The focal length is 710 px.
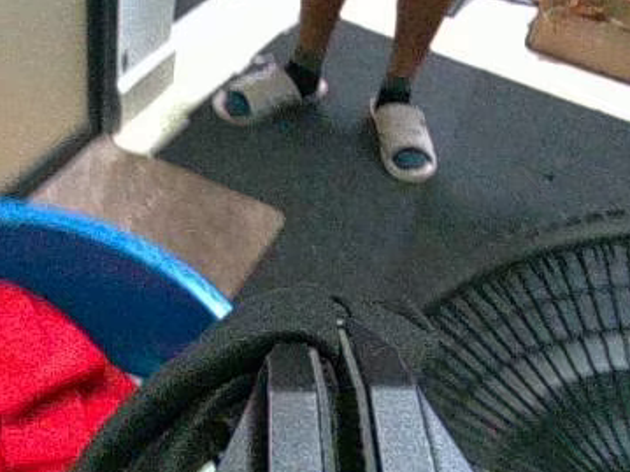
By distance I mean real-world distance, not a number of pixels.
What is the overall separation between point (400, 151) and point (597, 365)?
932 millimetres

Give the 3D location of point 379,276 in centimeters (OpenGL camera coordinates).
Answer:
(9.6, -6.1, -108.3)

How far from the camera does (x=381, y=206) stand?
1199 mm

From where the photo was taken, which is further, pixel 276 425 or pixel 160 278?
pixel 160 278

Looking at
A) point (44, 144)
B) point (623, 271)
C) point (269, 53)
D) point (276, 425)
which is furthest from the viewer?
point (269, 53)

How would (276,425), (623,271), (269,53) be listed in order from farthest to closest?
(269,53), (623,271), (276,425)

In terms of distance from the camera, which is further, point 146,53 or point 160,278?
point 146,53

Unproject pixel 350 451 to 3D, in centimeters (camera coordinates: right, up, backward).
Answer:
(0.4, -2.5, -8.3)

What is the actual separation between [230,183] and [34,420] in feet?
2.754

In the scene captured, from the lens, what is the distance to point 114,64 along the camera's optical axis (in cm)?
110.5

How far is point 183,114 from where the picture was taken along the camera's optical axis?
1.261m

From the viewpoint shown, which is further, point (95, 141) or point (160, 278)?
point (95, 141)

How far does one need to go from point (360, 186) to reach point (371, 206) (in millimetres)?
47

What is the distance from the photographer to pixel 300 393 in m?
0.087

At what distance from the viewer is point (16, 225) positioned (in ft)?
1.227

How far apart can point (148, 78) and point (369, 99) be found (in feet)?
1.449

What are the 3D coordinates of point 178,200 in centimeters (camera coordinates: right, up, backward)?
(-21.6, 5.5, -110.5)

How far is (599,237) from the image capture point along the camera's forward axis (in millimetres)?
331

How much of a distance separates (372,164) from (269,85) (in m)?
0.238

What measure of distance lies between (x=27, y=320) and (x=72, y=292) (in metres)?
0.032

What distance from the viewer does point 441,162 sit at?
1.322m

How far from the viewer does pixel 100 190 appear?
1087 millimetres

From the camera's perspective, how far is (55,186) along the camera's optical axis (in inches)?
42.19
